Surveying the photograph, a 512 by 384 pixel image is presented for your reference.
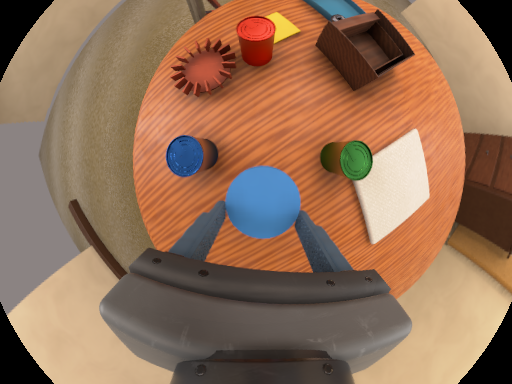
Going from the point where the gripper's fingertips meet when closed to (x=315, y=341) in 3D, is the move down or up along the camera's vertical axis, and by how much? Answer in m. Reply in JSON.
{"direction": "down", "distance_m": 0.019}

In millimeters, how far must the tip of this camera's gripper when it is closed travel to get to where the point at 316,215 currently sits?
175

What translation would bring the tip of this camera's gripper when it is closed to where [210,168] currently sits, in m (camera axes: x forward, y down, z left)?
(0.109, -0.074, 0.095)

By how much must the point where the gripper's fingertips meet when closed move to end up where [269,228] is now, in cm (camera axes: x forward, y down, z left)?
(-0.5, 1.6, -1.0)

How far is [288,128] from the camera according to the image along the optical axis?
0.29 metres

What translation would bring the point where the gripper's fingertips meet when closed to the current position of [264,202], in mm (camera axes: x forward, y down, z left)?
(-12, -16, -3)

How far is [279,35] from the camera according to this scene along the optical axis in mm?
237

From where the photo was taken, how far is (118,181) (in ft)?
3.72

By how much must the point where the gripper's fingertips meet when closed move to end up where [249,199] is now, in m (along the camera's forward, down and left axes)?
(-0.013, -0.020, 0.014)

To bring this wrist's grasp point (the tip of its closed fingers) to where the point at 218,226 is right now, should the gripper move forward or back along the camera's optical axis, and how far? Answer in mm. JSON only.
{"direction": "back", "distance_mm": 41}

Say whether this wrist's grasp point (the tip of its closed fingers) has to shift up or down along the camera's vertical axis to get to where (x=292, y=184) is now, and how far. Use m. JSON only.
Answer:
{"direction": "up", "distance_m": 0.037}

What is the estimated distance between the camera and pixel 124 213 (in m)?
1.21

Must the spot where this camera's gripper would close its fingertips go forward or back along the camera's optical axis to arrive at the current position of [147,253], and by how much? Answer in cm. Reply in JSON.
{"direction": "back", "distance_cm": 13.8}

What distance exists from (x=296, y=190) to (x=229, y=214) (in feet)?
0.28

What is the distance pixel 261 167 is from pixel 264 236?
8.5 cm

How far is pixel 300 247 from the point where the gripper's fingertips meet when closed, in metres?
0.20

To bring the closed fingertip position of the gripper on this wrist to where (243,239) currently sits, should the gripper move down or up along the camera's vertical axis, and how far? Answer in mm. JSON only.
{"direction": "down", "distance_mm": 74}

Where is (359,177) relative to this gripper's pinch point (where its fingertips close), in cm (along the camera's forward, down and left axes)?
(1.9, -5.1, -15.4)

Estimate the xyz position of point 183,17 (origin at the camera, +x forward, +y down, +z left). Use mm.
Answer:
(771, -1497, 622)

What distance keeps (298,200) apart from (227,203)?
0.274 ft
